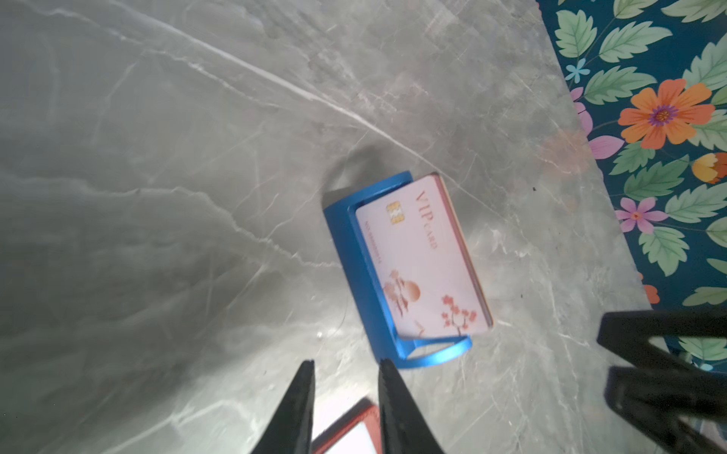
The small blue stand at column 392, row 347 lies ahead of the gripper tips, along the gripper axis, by 1.9 inches.
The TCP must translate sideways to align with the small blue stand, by 1.1 inches to the right.
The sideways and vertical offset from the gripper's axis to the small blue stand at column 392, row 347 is 1.1 inches to the right and 1.8 inches down.
